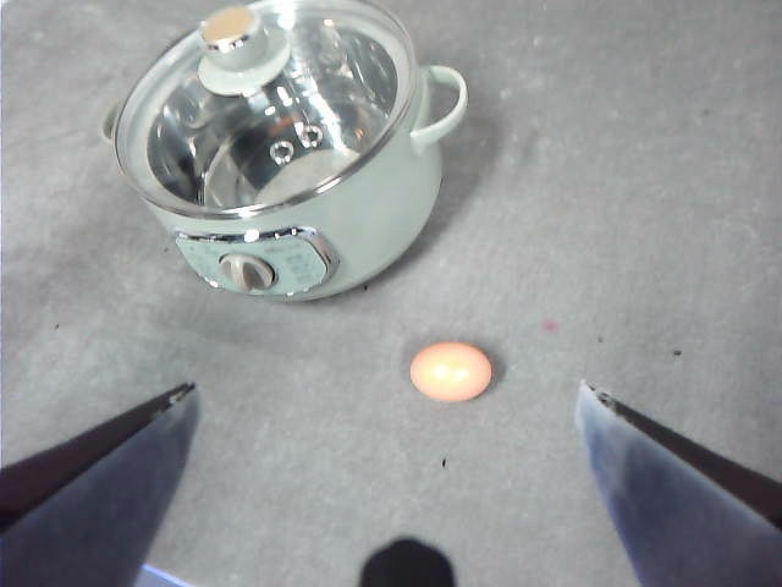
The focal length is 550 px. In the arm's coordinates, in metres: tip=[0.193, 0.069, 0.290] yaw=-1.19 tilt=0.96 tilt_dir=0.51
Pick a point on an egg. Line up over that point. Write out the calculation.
Egg: at (451, 371)
Going straight down, the gripper lands at: (476, 574)
Gap right in the image: about -0.006 m
Gap up in the image: about 0.122 m
Image right, in the arm's axes = (cos(yaw), sin(yaw)) = (cos(-1.19), sin(-1.19)) = (0.372, -0.928)
Image up, in the arm's axes = (-sin(yaw), cos(yaw)) = (0.928, 0.372)
Move = gap right * image right + gap up * image up = -0.006 * (0.372, -0.928) + 0.122 * (0.928, 0.372) = (0.111, 0.051) m
Target = tip + move = (0.193, 0.069) + (0.111, 0.051) = (0.304, 0.120) m
Length of the move = sqrt(0.111^2 + 0.051^2) = 0.122 m
Lined up before moving (within 0.02 m)? 0.122 >= 0.02, so no
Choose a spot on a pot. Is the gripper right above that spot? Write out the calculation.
Pot: at (287, 147)
Going straight down, the gripper lands at: (476, 574)
Gap right in the image: about -0.144 m
Gap up in the image: about 0.343 m
Image right, in the arm's axes = (cos(yaw), sin(yaw)) = (cos(-1.19), sin(-1.19)) = (0.372, -0.928)
Image up, in the arm's axes = (-sin(yaw), cos(yaw)) = (0.928, 0.372)
Move = gap right * image right + gap up * image up = -0.144 * (0.372, -0.928) + 0.343 * (0.928, 0.372) = (0.265, 0.261) m
Target = tip + move = (0.193, 0.069) + (0.265, 0.261) = (0.458, 0.330) m
Length of the move = sqrt(0.265^2 + 0.261^2) = 0.372 m
Lined up (within 0.02 m)? 0.372 >= 0.02, so no
